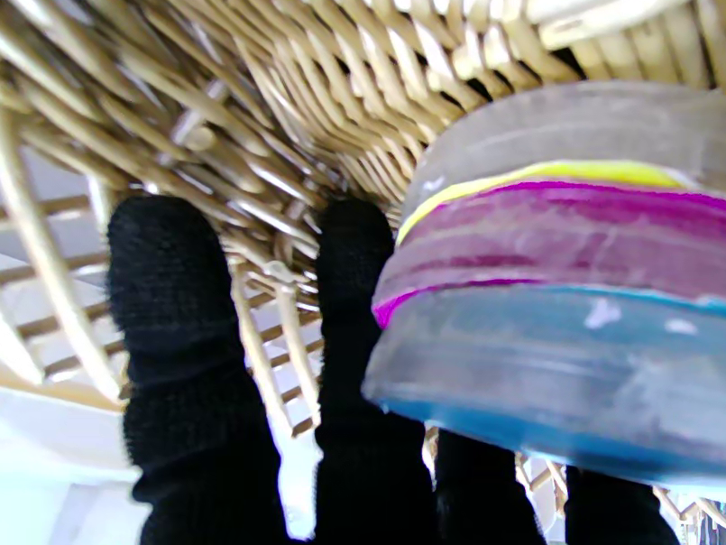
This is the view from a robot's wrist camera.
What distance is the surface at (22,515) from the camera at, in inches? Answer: 12.8 inches.
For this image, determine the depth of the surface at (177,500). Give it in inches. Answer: 3.5 inches.
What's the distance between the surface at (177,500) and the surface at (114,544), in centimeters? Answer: 32.4 centimeters.
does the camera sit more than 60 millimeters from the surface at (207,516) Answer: Yes.
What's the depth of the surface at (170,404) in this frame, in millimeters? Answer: 92 millimeters.
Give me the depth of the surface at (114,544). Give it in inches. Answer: 13.9 inches.
